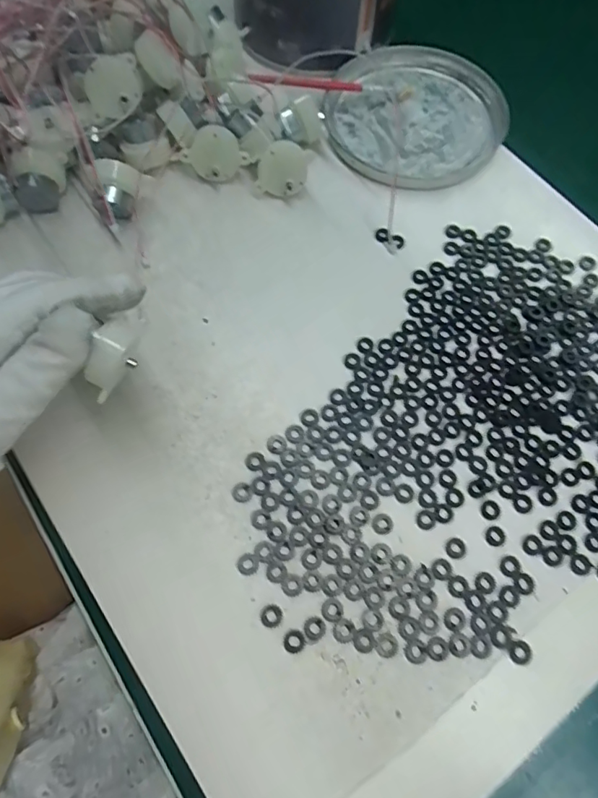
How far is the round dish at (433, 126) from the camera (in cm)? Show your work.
Opposite edges: (324, 116), (510, 116)
Actual size ~ 14.0 cm
Size in the image = 510 - 324 = 186 px
Focal length ~ 500 px
Depth = focal length * actual size / size in the image = 500 * 14.0 / 186 = 37.6 cm
